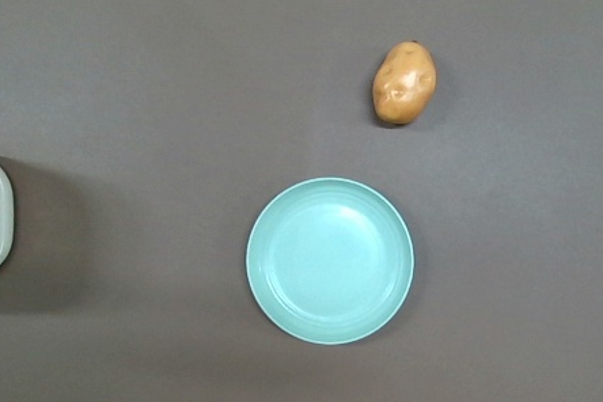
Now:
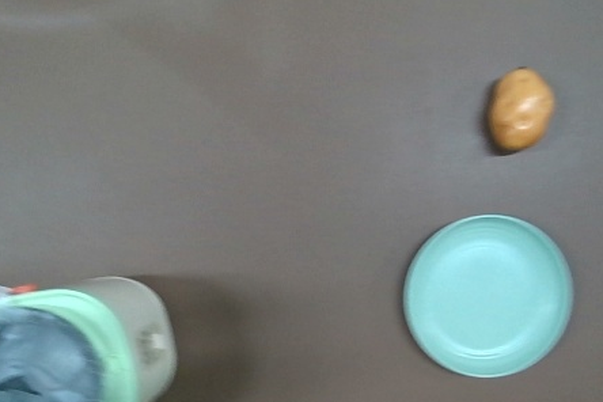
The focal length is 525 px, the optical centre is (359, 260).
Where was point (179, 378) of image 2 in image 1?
[10, 269]
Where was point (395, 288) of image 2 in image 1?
[246, 232]
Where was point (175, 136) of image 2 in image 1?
[65, 27]
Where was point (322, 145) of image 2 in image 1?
[207, 73]
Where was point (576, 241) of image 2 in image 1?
[435, 230]
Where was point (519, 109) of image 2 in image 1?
[397, 79]
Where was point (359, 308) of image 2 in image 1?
[205, 243]
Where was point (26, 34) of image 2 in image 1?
out of view
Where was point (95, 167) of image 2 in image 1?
out of view
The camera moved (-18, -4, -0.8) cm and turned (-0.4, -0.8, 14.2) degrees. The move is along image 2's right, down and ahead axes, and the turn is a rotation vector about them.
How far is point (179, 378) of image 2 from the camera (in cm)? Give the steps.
Same point in image 1: (10, 269)
Lens distortion: small
With the camera's turn undone = (10, 269) rotated by (0.4, 0.8, -14.2) degrees = (33, 349)
Shift in x = 33 − 179 = -146 px
Pixels from centre = 33 − 359 = -326 px
Depth = (focal length × move right − pixels from centre × move ahead) / shift = (525 × (-18) − (-326) × (-0.8)) / (-146) = (-9450 − 260.8) / (-146) = -9710.8 / (-146) = 66.5 cm
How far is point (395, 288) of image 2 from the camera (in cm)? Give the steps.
Same point in image 1: (246, 232)
Lens distortion: small
With the camera's turn undone = (246, 232) rotated by (0.4, 0.8, -14.2) degrees = (250, 256)
Shift in x = 250 − 395 = -145 px
Pixels from centre = 250 − 359 = -109 px
Depth = (focal length × move right − pixels from centre × move ahead) / shift = (525 × (-18) − (-109) × (-0.8)) / (-145) = (-9450 − 87.2) / (-145) = -9537.2 / (-145) = 65.8 cm
